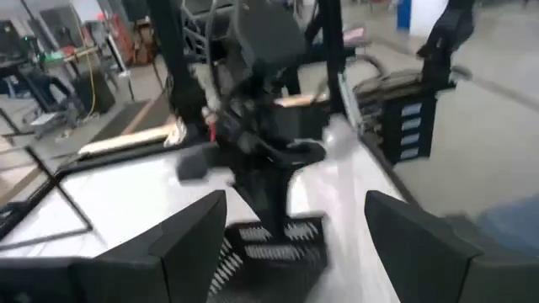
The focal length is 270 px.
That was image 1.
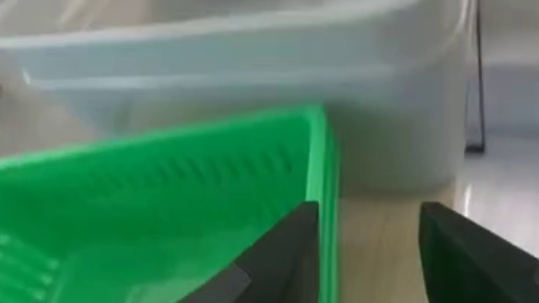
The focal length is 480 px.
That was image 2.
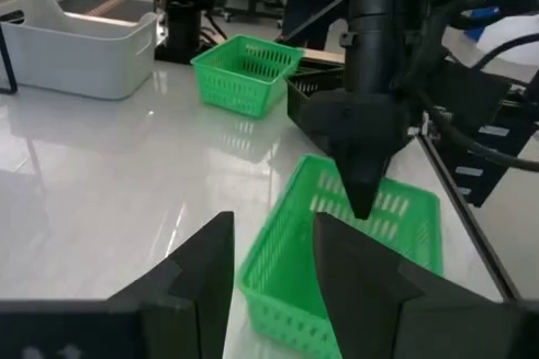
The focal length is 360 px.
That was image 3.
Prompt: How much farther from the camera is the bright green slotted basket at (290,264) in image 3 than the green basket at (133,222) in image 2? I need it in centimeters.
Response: 6.3 cm.

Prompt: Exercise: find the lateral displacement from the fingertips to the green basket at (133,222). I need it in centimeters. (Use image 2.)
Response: 10.0 cm to the left.

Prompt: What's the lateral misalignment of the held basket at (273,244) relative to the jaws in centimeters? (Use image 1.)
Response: 0.8 cm to the left.

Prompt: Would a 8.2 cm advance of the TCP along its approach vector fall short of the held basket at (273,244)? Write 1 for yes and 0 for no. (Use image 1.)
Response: 1

